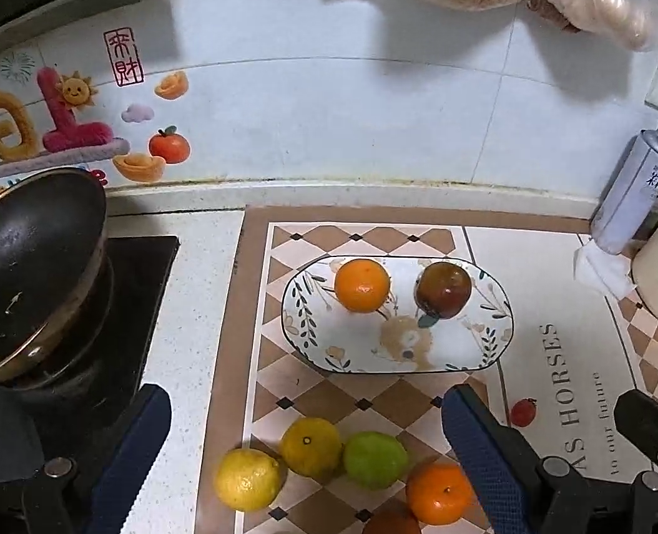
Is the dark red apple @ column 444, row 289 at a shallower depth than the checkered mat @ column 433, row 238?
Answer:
Yes.
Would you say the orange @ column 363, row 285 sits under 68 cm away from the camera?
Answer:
Yes.
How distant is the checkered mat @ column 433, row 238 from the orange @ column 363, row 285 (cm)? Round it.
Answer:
18
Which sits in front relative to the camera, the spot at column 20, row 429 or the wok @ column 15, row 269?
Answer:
spot at column 20, row 429
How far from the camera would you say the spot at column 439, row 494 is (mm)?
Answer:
291
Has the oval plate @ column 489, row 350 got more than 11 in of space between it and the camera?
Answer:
Yes.
